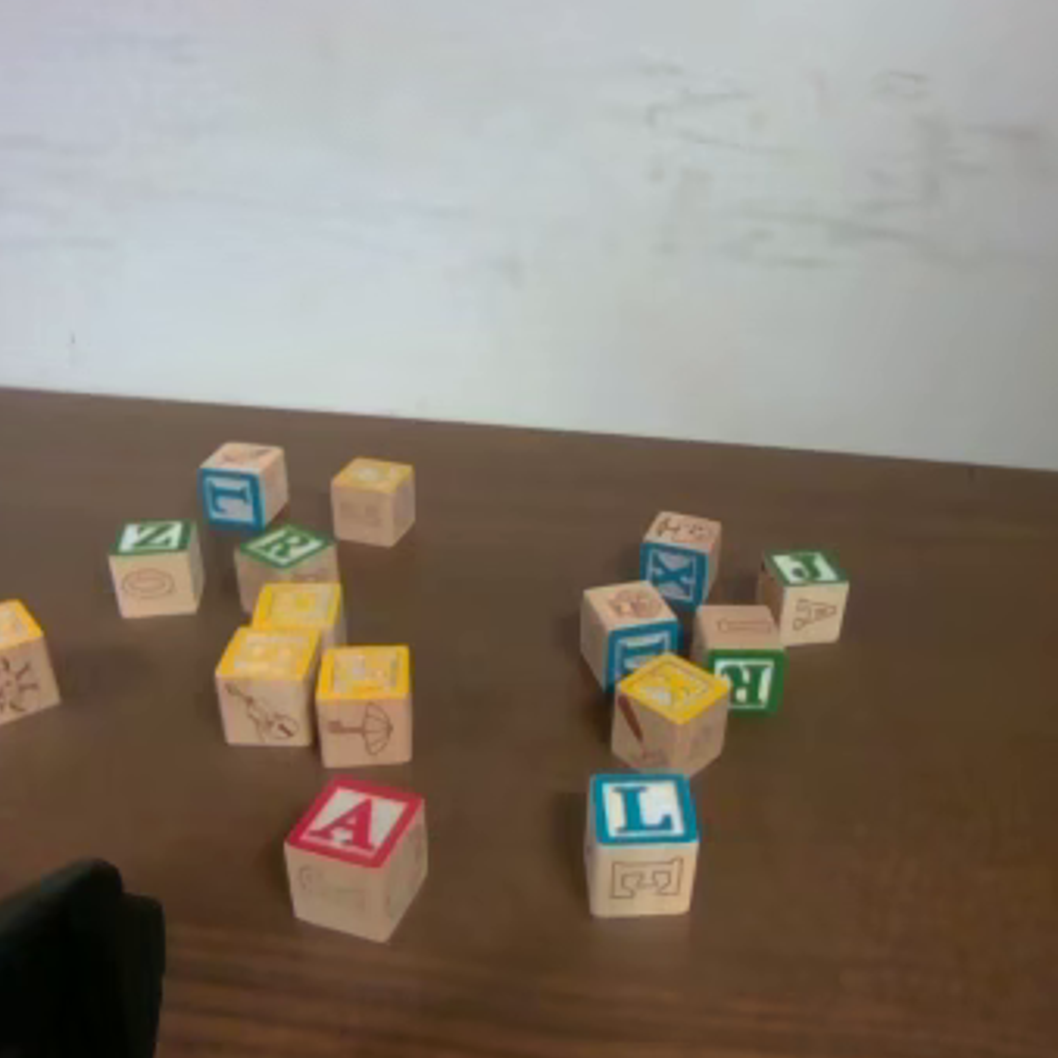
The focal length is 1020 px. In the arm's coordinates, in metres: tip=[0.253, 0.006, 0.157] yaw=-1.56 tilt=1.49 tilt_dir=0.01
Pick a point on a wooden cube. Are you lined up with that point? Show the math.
Wooden cube: at (360, 834)
Spot straight below the gripper: below the picture
Offset right in the picture: about -0.069 m
Offset up in the picture: about 0.144 m
Picture right, in the arm's axes = (cos(yaw), sin(yaw)) = (cos(-1.56), sin(-1.56)) = (0.011, -1.000)
Picture up, in the arm's axes = (-sin(yaw), cos(yaw)) = (1.000, 0.011)
Move = offset right * picture right + offset up * picture up = -0.069 * (0.011, -1.000) + 0.144 * (1.000, 0.011) = (0.143, 0.071) m
Goal = tip + move = (0.253, 0.006) + (0.143, 0.071) = (0.396, 0.077) m
Length of the move = sqrt(0.143^2 + 0.071^2) = 0.160 m
Lined up (within 0.02 m)? 0.160 >= 0.02, so no
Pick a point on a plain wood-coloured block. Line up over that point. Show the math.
Plain wood-coloured block: at (372, 491)
Spot straight below the gripper: below the picture
Offset right in the picture: about -0.117 m
Offset up in the picture: about 0.365 m
Picture right, in the arm's axes = (cos(yaw), sin(yaw)) = (cos(-1.56), sin(-1.56)) = (0.011, -1.000)
Picture up, in the arm's axes = (-sin(yaw), cos(yaw)) = (1.000, 0.011)
Move = offset right * picture right + offset up * picture up = -0.117 * (0.011, -1.000) + 0.365 * (1.000, 0.011) = (0.364, 0.121) m
Goal = tip + move = (0.253, 0.006) + (0.364, 0.121) = (0.617, 0.127) m
Length of the move = sqrt(0.364^2 + 0.121^2) = 0.384 m
Already lined up (within 0.02 m)? 0.384 >= 0.02, so no
